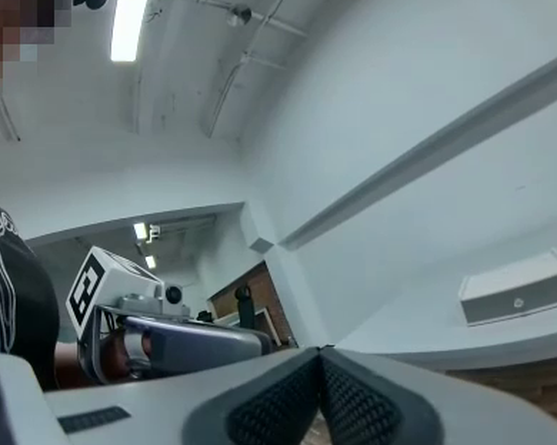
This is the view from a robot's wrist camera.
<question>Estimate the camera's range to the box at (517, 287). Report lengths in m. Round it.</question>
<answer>0.23 m</answer>
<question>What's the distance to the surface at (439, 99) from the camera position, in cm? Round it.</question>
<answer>87 cm</answer>
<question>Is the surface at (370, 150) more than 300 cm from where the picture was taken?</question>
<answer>no</answer>
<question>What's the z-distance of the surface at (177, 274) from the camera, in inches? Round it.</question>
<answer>202 in</answer>
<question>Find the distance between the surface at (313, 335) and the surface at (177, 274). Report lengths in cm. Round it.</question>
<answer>419 cm</answer>
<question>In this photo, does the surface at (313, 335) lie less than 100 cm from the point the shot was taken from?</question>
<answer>no</answer>
